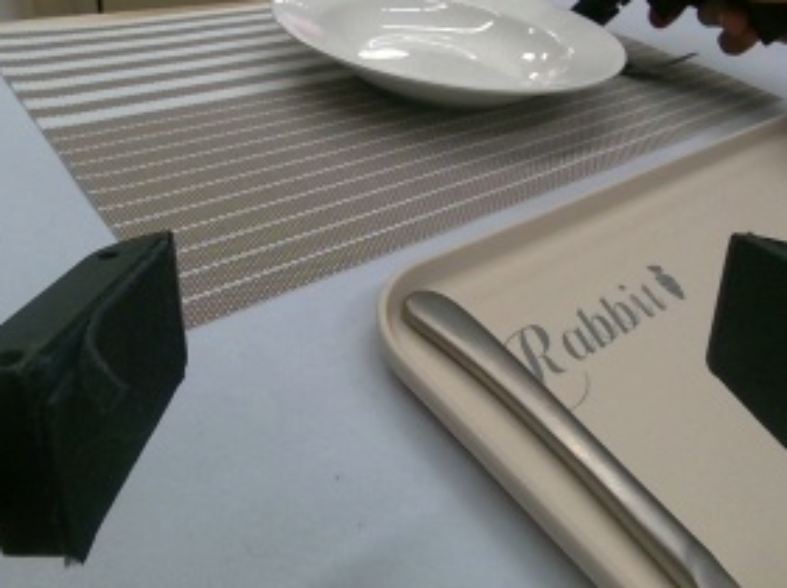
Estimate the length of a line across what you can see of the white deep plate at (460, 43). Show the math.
True span: about 19.5 cm
Opposite edges: (271, 7), (612, 75)
Span in the image = sqrt((612 - 271)^2 + (75 - 7)^2) = 348 px
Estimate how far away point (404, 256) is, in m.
0.236
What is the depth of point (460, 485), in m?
0.160
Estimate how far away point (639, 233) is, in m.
0.262
